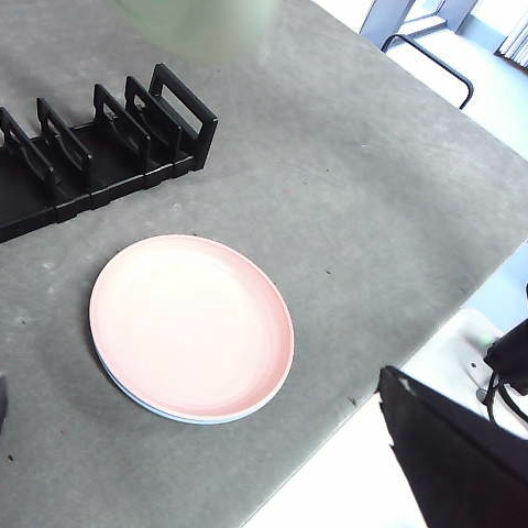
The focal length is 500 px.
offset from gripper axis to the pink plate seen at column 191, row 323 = Left: 0.4 cm; down: 16.3 cm
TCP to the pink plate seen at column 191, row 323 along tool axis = 34.9 cm
